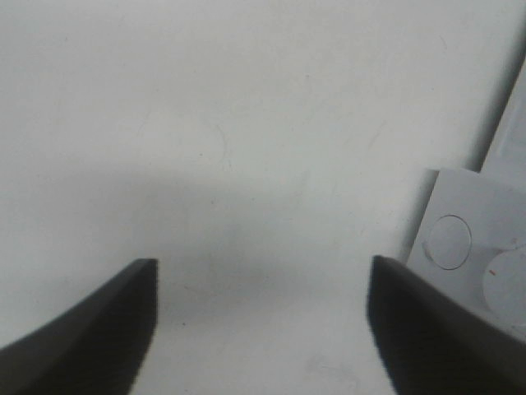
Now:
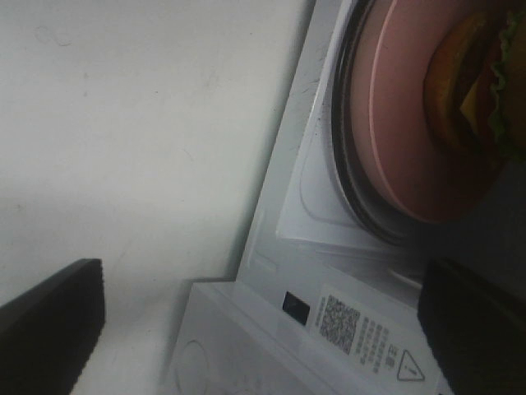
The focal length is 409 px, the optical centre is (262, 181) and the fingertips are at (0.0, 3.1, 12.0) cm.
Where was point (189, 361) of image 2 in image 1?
[442, 234]
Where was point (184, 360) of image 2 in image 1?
[435, 234]
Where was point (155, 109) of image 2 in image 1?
out of view
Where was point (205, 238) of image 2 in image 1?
[450, 127]
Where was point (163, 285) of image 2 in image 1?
[408, 169]
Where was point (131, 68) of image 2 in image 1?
out of view
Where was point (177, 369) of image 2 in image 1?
[426, 243]
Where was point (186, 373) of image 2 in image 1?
[438, 244]
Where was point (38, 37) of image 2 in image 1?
out of view
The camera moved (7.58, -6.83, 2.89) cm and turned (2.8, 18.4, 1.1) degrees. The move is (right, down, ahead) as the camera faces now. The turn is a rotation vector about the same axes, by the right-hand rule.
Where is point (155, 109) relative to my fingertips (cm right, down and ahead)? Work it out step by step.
In image 1: out of view, so can't triangulate
Depth ≈ 26.1 cm
Right of the camera = (x − centre x) × depth ÷ focal length = (155 − 262) × 26.1 ÷ 409 = -6.8 cm
Down from the camera = (y − centre y) × depth ÷ focal length = (109 − 181) × 26.1 ÷ 409 = -4.6 cm
Offset = (right, down, depth) − fingertips = (-6.8, -4.6, 26.1) − (0.0, 3.1, 12.0) = (-6.8, -7.7, 14.1) cm
Is that point where the fingertips would close? no
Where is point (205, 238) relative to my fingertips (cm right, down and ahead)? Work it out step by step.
In image 1: (450, 127)
Lens distortion: small
With the camera's turn undone = (450, 127) rotated by (-2.8, -18.4, -1.1) degrees = (306, 149)
Shift in x = 306 − 205 = 101 px
Pixels from centre = 306 − 262 = 44 px
Depth = (focal length × move right − pixels from centre × move ahead) ÷ shift = (409 × 7.58 − 44 × 2.89) ÷ 101 = (3100.22 − 127.16) ÷ 101 = 2973.06 ÷ 101 = 29.4 cm
Right of the camera = (x − centre x) × depth ÷ focal length = (205 − 262) × 29.4 ÷ 409 = -4.1 cm
Down from the camera = (y − centre y) × depth ÷ focal length = (238 − 181) × 29.4 ÷ 409 = 4.1 cm
Offset = (right, down, depth) − fingertips = (-4.1, 4.1, 29.4) − (0.0, 3.1, 12.0) = (-4.1, 1.0, 17.4) cm
Is that point where the fingertips would close? no
